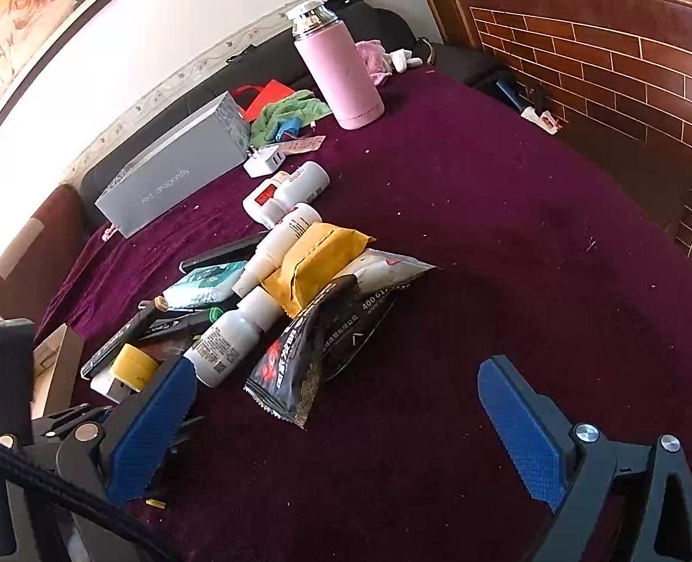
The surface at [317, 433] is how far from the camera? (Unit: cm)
18.3 cm
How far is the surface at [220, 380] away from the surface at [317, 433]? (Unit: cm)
8.5 cm
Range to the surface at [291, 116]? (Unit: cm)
52.3 cm
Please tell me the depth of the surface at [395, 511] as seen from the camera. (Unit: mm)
138 mm
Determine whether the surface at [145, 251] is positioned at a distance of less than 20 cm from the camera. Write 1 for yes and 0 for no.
0
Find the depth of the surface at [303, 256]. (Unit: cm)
24.8 cm
